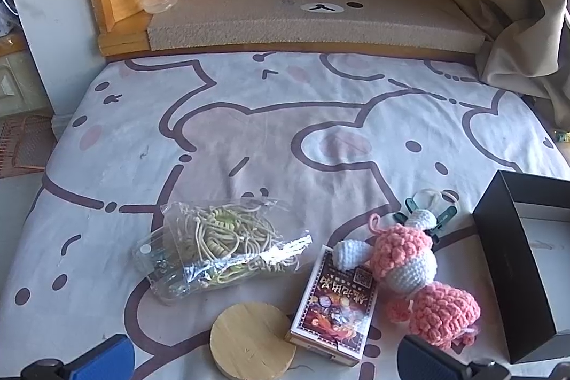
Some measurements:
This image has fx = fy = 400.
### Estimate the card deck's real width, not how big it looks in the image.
5.9 cm

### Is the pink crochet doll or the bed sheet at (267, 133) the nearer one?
the pink crochet doll

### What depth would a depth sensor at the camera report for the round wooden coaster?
30.1 cm

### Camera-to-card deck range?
30.5 cm

